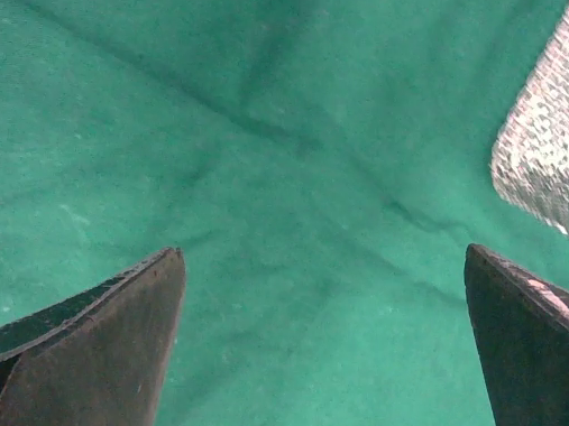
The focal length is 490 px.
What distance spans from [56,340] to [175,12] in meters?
0.14

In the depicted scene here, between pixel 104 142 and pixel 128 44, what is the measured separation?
0.04 m

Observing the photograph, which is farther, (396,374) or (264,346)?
(396,374)

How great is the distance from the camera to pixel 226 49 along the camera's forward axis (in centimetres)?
19.2

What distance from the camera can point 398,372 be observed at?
27.4cm

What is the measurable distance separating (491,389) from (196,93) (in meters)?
0.15

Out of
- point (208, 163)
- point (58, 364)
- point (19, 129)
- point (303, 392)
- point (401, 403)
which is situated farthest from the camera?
point (401, 403)

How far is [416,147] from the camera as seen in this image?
230 millimetres

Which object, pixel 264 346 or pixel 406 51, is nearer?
pixel 406 51

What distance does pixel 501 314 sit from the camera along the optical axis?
113 millimetres

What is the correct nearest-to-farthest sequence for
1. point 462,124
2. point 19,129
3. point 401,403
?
point 19,129 < point 462,124 < point 401,403

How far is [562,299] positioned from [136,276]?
9.5cm

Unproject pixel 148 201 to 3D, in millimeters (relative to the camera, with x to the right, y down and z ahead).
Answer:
(-55, -5, 204)

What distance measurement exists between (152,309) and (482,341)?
8.7cm

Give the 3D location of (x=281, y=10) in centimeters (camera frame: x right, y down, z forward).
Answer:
(-0.1, -8.2, 19.3)

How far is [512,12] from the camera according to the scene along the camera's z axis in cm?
22.1

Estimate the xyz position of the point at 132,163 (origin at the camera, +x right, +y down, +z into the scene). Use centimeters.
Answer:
(-6.0, -2.0, 19.8)

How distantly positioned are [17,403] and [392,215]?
0.627ft

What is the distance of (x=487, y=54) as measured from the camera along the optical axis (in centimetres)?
22.5

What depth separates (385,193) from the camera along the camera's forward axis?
0.23 meters

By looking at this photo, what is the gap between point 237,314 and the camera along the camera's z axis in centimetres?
23.3

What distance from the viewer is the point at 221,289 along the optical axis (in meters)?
0.23

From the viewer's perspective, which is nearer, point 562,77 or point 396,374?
point 562,77
